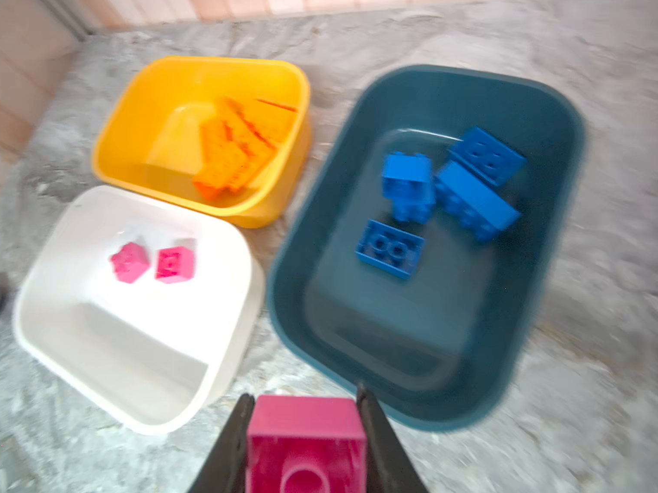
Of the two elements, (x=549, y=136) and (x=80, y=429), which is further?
(x=80, y=429)

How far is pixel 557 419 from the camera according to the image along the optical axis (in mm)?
220

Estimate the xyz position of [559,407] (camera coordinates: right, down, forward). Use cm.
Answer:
(16.0, 10.6, 22.2)

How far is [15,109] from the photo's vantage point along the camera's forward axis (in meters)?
0.47

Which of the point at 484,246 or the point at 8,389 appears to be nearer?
the point at 484,246

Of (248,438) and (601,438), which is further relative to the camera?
(601,438)

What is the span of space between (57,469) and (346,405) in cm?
37.1

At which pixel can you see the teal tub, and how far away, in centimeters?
(376, 339), 25.2 centimeters

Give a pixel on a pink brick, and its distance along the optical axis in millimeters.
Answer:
[305,455], 71 millimeters

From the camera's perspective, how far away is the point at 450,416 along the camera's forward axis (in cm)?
18.0

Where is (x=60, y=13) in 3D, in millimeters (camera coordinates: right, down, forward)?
(-518, -423, 499)

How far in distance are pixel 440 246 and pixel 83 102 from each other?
59.1cm

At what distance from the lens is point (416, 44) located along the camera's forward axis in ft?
1.13

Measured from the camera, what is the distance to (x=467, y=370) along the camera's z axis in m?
0.22

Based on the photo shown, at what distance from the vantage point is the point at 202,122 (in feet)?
1.16

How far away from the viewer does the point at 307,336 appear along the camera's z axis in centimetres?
25.6

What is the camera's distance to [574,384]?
0.738 feet

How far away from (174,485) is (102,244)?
10.08 inches

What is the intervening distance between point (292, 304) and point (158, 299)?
0.17 m
